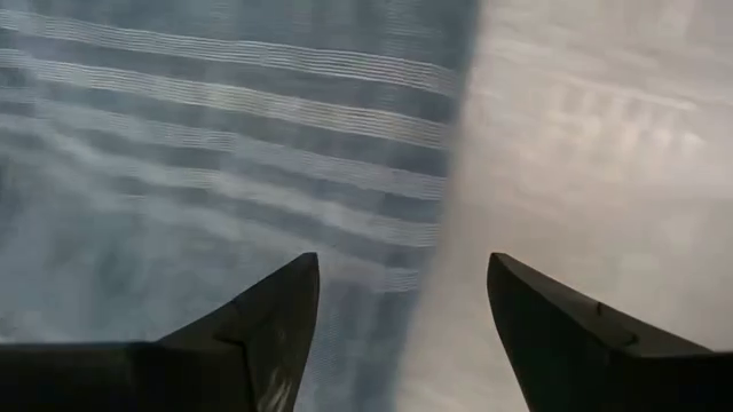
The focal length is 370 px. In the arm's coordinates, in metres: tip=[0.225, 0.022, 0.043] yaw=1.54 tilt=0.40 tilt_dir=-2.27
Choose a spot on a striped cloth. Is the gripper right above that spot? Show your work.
Striped cloth: pixel (227, 136)
Going straight down, the gripper lands at: (427, 243)
Gap right in the image: about -0.088 m
Gap up in the image: about 0.043 m
Image right, in the arm's axes = (cos(yaw), sin(yaw)) = (cos(1.54), sin(1.54)) = (0.031, 1.000)
Image up, in the arm's axes = (-sin(yaw), cos(yaw)) = (-1.000, 0.031)
Move = gap right * image right + gap up * image up = -0.088 * (0.031, 1.000) + 0.043 * (-1.000, 0.031) = (-0.046, -0.087) m
Goal = tip + move = (0.225, 0.022) + (-0.046, -0.087) = (0.179, -0.065) m
Distance to move = sqrt((-0.046)^2 + (-0.087)^2) = 0.098 m
Lined up (within 0.02 m)? 0.098 >= 0.02, so no
